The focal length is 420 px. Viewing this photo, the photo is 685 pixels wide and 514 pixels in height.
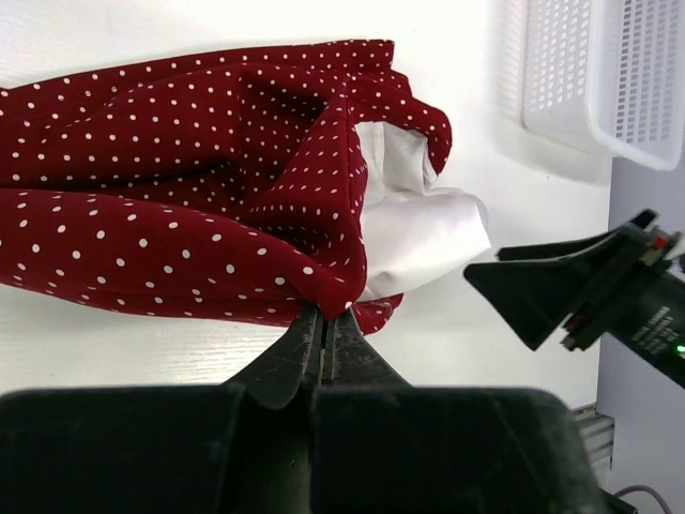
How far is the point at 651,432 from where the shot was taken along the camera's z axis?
0.68 m

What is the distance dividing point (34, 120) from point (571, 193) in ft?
2.09

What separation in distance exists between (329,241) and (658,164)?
0.57m

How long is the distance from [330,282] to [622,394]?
0.78 meters

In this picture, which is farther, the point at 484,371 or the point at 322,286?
the point at 484,371

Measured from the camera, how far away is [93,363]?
27.9cm

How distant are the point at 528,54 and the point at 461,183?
0.21m

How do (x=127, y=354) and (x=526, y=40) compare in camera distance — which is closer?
(x=127, y=354)

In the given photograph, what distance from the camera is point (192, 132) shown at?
273 millimetres

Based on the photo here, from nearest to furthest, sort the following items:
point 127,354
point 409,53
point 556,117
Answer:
point 127,354 → point 409,53 → point 556,117

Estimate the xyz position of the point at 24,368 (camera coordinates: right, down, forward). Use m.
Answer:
(-0.200, 0.066, 0.258)

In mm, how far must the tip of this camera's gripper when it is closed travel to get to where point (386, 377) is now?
70

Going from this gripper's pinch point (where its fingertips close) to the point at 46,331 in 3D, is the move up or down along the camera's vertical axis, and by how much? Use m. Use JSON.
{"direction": "down", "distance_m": 0.027}

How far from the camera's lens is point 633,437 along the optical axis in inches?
27.58

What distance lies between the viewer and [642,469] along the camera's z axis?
0.69m

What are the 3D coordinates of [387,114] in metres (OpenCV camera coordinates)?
(0.035, -0.121, 0.340)

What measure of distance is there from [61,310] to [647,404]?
0.82 metres

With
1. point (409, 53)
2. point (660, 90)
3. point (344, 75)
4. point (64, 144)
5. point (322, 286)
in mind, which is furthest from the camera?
point (660, 90)

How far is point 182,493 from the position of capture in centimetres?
2.9

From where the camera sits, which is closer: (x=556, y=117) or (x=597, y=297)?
(x=597, y=297)

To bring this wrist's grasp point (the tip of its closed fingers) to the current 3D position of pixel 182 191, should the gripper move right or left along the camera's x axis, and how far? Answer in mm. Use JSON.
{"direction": "left", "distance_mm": 108}

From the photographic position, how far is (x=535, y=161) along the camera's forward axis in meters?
0.56

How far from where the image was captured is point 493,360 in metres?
0.53

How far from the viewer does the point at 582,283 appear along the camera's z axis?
0.873 feet

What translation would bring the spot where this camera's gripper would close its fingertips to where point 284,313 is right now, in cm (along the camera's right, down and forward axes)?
(-1.8, 0.3, 1.3)

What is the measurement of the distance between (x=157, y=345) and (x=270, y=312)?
6.95 inches

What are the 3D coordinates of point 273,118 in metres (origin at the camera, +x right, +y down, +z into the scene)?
(-0.054, -0.109, 0.314)
